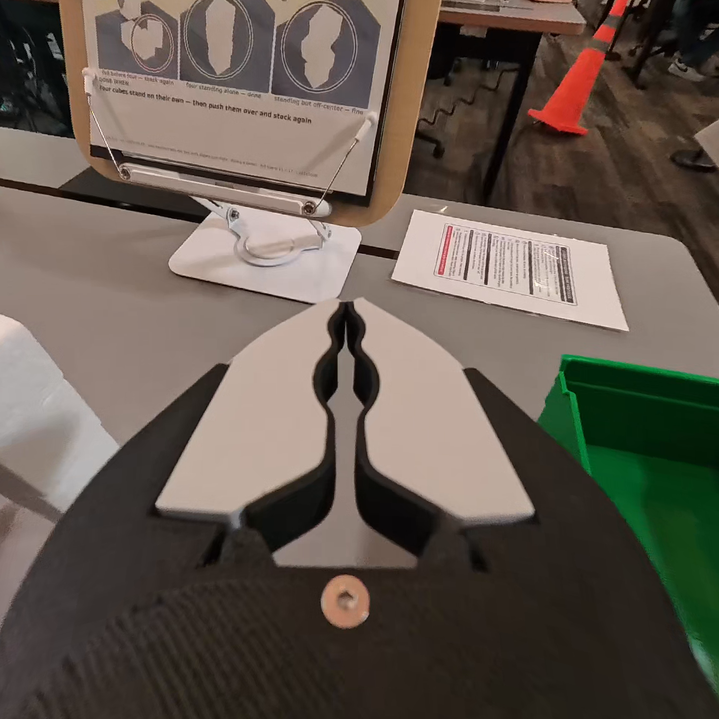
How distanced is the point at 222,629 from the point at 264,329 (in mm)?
408

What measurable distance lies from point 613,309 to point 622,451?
202mm

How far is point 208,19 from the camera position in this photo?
306 millimetres

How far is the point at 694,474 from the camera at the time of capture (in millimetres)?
368

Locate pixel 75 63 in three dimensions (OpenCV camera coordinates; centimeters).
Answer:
(-27.0, -28.1, 34.7)

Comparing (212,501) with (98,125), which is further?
(98,125)

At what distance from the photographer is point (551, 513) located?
0.069 meters

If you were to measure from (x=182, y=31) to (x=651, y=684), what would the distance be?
1.480 ft

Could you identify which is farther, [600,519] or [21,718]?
[600,519]

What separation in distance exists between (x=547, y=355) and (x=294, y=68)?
0.377 meters

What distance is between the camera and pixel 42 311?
436 mm

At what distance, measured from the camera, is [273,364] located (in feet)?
0.319

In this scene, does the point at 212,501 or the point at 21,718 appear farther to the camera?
the point at 212,501

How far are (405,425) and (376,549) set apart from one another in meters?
0.267

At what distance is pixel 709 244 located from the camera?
1.831 meters

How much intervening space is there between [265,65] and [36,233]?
42.3cm

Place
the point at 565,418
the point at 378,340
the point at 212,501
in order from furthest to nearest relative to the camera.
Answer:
the point at 565,418 > the point at 378,340 > the point at 212,501

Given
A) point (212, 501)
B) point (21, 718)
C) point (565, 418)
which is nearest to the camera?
point (21, 718)

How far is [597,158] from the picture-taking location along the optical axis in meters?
2.319

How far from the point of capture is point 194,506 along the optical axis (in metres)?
0.067

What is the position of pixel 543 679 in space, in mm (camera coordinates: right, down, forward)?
(20, 35, 48)

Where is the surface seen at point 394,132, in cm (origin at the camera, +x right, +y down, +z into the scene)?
(2.9, -19.3, 32.3)

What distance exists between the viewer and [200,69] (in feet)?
1.058
